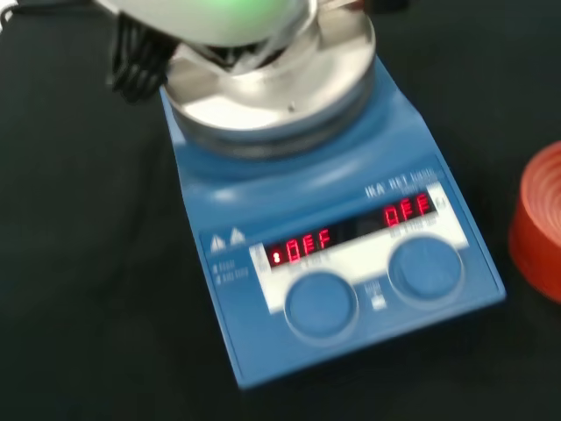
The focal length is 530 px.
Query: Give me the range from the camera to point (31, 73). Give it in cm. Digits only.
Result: 53.1
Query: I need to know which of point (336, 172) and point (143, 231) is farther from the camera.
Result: point (143, 231)
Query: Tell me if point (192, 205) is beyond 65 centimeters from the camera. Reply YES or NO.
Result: NO.
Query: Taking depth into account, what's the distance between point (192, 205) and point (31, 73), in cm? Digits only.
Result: 30.4
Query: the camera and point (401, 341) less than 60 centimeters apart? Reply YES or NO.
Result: YES.
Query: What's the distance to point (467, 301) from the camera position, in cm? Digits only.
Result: 30.4
